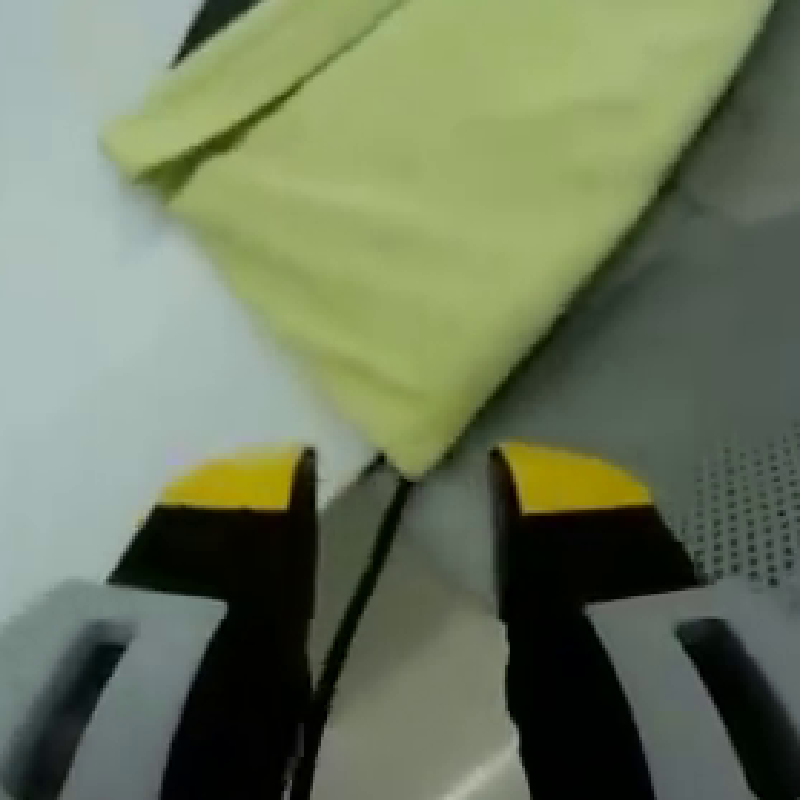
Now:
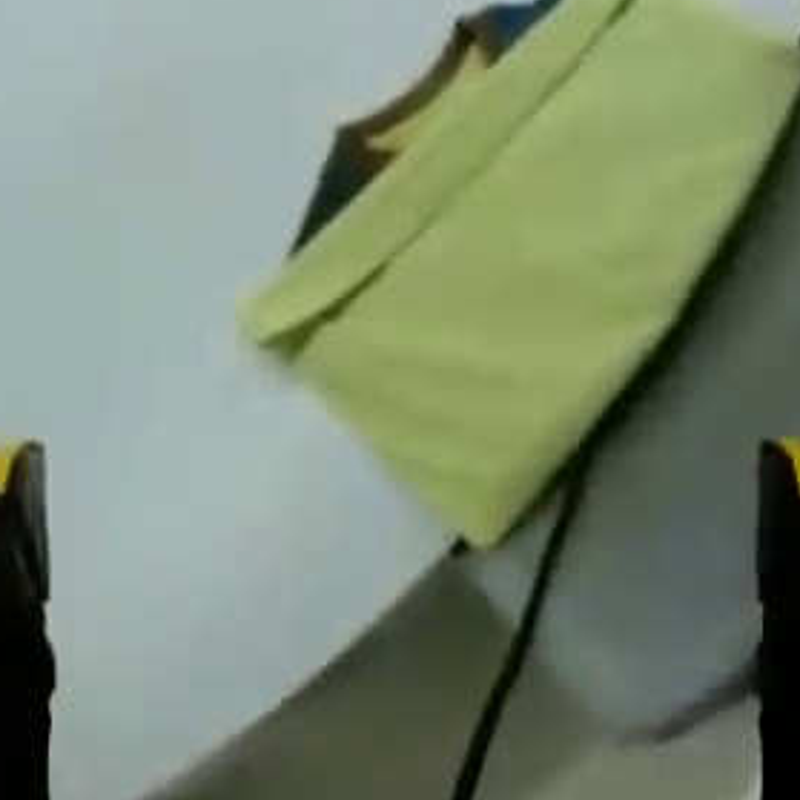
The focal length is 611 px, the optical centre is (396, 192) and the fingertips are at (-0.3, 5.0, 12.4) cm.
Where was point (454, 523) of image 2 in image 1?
[368, 431]
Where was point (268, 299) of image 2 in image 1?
[139, 118]
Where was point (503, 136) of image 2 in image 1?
out of view
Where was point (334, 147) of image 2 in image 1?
out of view
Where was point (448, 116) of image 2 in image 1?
out of view
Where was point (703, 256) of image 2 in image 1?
[683, 135]
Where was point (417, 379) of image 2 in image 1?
[326, 238]
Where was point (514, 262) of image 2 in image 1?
[460, 104]
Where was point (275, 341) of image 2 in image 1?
[146, 174]
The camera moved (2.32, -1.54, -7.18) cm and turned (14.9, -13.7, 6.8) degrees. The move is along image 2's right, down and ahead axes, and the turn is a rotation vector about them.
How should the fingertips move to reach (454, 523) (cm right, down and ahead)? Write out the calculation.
In image 1: (368, 431)
Lens distortion: too large to triangulate
Estimated depth ≈ 23.9 cm
Right of the camera ≈ 2.5 cm
Down from the camera ≈ 14.5 cm
From the fingertips = (right, down, depth) - fingertips = (2.5, 14.5, 23.9) - (-0.3, 5.0, 12.4) = (2.8, 9.5, 11.5) cm
Between the fingers? no
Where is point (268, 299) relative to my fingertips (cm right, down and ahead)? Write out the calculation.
In image 1: (139, 118)
Lens distortion: too large to triangulate
Estimated depth ≈ 31.3 cm
Right of the camera ≈ -6.8 cm
Down from the camera ≈ 5.6 cm
From the fingertips = (right, down, depth) - fingertips = (-6.8, 5.6, 31.3) - (-0.3, 5.0, 12.4) = (-6.5, 0.6, 18.9) cm
Between the fingers? no
